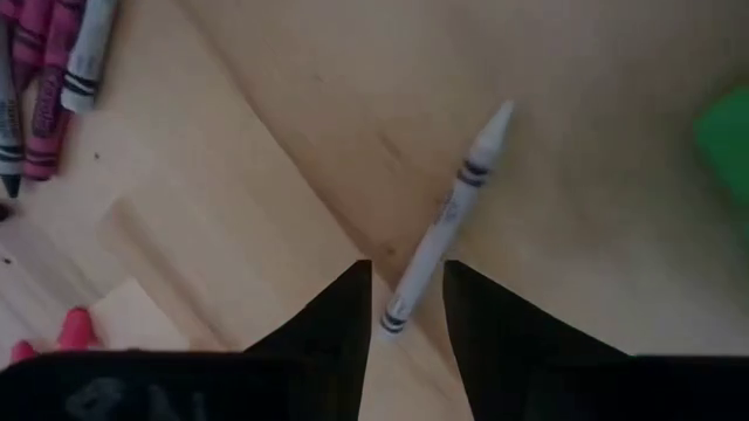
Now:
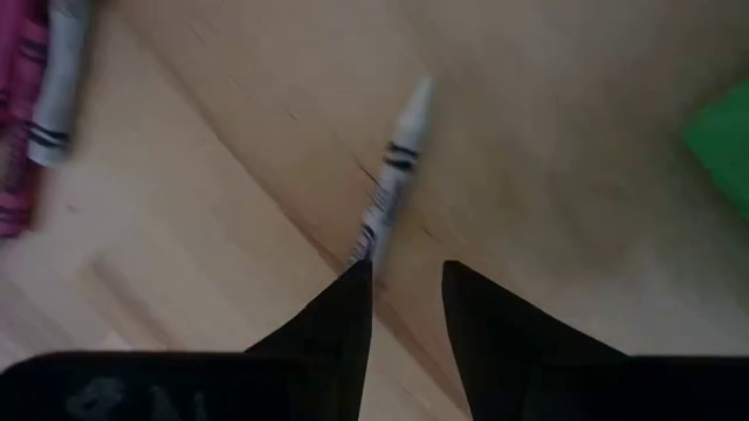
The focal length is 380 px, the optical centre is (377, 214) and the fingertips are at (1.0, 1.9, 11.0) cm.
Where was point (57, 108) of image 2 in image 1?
[89, 56]
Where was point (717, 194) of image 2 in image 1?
[720, 188]
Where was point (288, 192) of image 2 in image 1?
[313, 161]
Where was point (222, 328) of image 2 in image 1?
[238, 286]
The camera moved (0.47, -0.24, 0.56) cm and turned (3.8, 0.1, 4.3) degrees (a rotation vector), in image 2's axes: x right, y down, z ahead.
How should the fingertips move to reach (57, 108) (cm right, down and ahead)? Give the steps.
Same point in image 1: (89, 56)
Lens distortion: small
Corrected for the turn = (89, 56) rotated by (-3.8, -0.1, -4.3) degrees = (85, 106)
Disparity in x = 85 - 57 = 28 px
Pixels from centre = 85 - 377 = -292 px
Depth = (focal length * move right - pixels from centre * move ahead) / disparity = (380 * 0.47 - (-292) * 0.56) / 28 = (178.6 - (-163.52)) / 28 = 342.12 / 28 = 12.2 cm
Right of the camera = (x - centre x) * depth / focal length = (57 - 377) * 12.2 / 380 = -10.3 cm
Down from the camera = (y - centre y) * depth / focal length = (108 - 214) * 12.2 / 380 = -3.4 cm
Offset = (right, down, depth) - fingertips = (-10.3, -3.4, 12.2) - (1.0, 1.9, 11.0) = (-11.3, -5.3, 1.2) cm
Between the fingers? no
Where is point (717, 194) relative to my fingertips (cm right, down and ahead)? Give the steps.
Same point in image 1: (720, 188)
Lens distortion: small
Corrected for the turn = (720, 188) rotated by (-3.8, -0.1, -4.3) degrees = (715, 188)
Disparity in y = 188 - 194 = -6 px, too small to triangulate
Depth ~ 10.4 cm
Right of the camera ~ 9.5 cm
Down from the camera ~ -0.5 cm
Offset = (right, down, depth) - fingertips = (9.5, -0.5, 10.4) - (1.0, 1.9, 11.0) = (8.5, -2.4, -0.6) cm
Between the fingers? no
